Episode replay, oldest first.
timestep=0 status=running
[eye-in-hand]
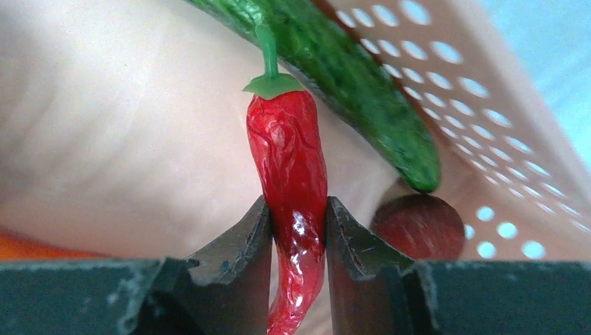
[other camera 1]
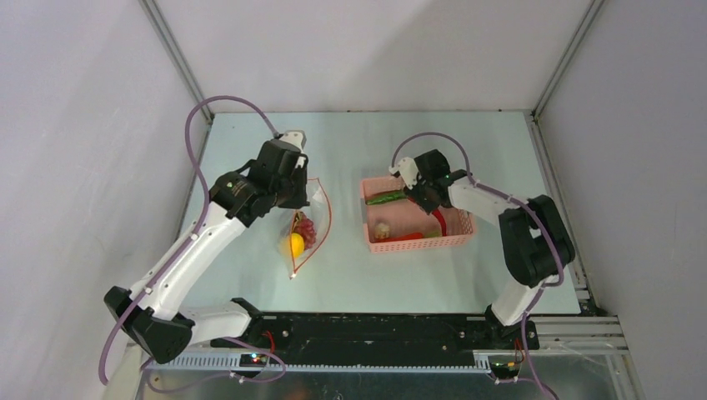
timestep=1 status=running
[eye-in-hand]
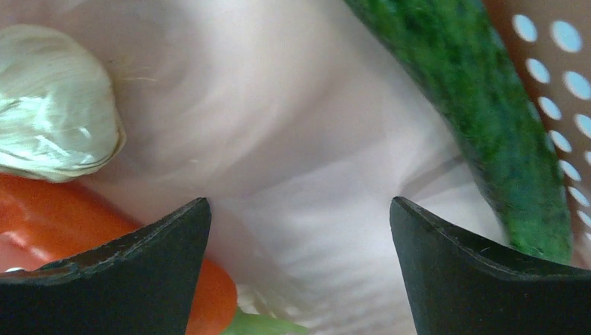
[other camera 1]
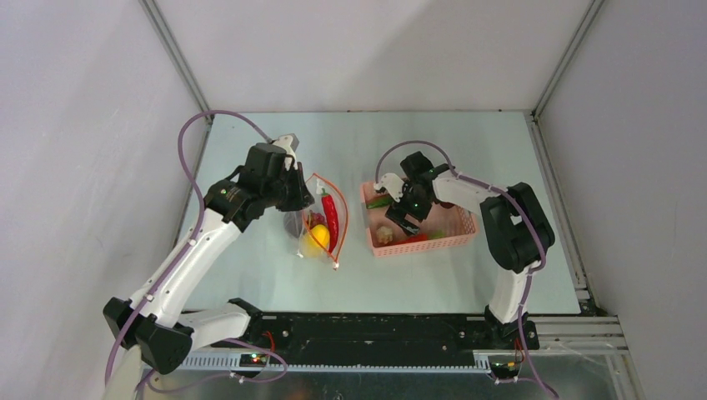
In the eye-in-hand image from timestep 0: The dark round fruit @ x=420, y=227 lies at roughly one hundred fifty-eight millimetres from the camera.
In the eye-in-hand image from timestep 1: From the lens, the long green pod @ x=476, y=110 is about ninety-nine millimetres away.
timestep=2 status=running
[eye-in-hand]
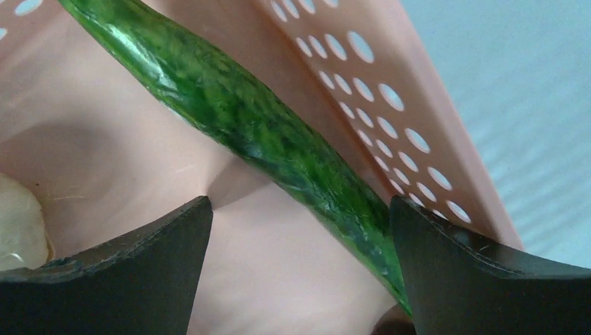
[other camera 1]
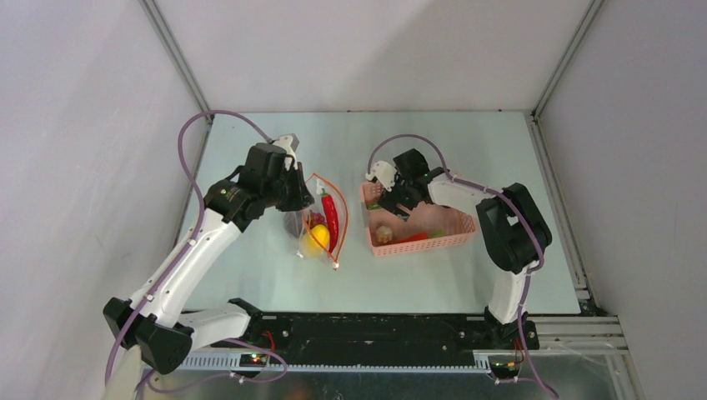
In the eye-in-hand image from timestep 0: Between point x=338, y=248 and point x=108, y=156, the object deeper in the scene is point x=108, y=156.
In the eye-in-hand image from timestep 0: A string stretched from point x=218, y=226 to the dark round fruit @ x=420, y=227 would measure one hundred four millimetres.
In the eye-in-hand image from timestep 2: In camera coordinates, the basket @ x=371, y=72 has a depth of eighty-six millimetres.
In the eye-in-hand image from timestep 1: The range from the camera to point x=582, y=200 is one hundred twenty millimetres.
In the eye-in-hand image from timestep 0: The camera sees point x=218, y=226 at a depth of one hundred seventy-five millimetres.
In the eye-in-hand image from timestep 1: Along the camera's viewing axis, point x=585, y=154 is one hundred one millimetres out.
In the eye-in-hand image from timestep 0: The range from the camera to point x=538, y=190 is one hundred thirty-one millimetres.
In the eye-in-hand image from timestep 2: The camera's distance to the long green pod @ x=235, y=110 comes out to one hundred two millimetres.
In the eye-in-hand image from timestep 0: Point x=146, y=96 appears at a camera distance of one hundred forty-two millimetres.
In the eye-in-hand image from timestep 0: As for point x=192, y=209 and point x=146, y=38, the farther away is point x=192, y=209.
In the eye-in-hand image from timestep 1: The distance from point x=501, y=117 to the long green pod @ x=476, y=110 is nine millimetres.
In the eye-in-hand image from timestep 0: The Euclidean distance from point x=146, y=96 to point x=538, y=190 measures one hundred seventy millimetres.
